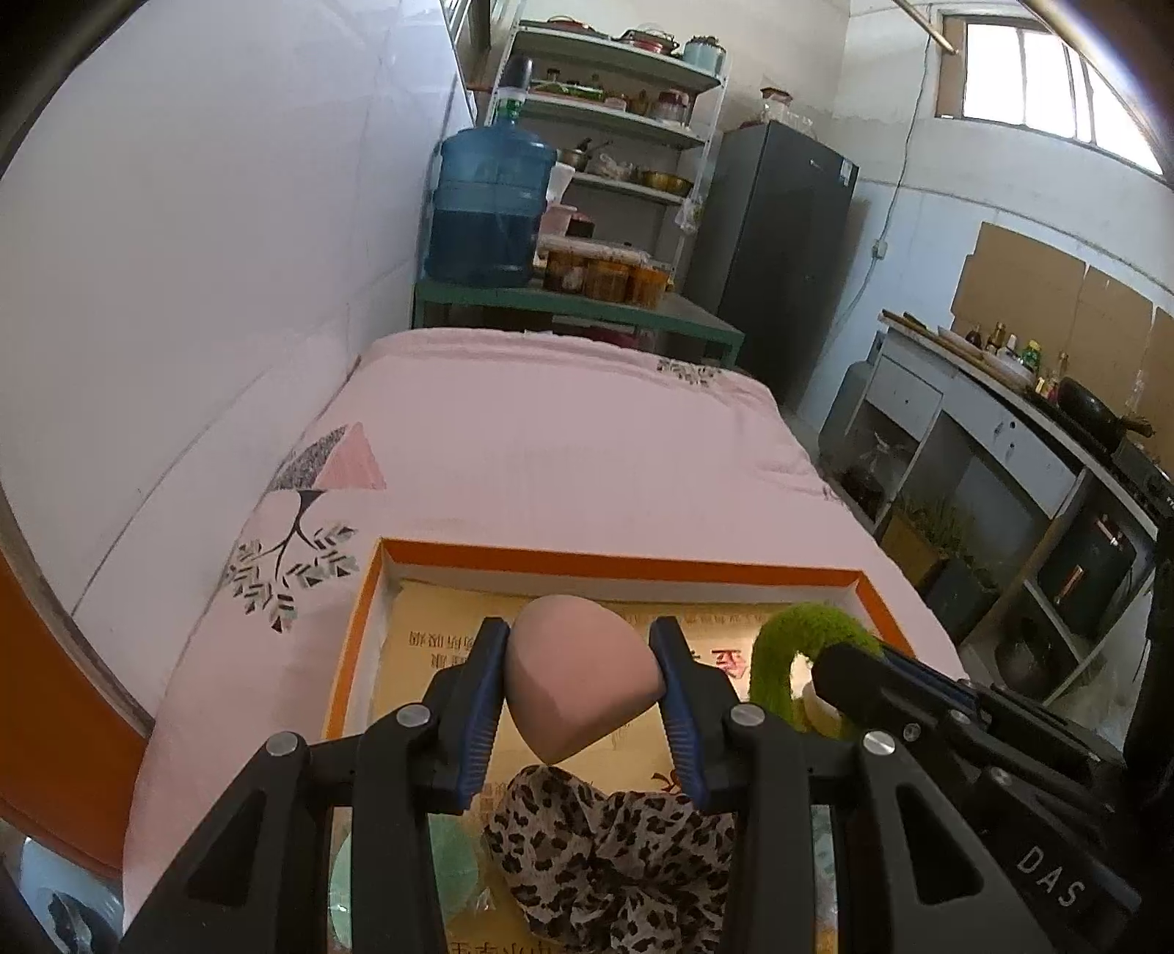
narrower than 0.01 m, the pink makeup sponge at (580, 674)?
No.
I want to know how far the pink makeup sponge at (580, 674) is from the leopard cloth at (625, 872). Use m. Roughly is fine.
0.08 m.
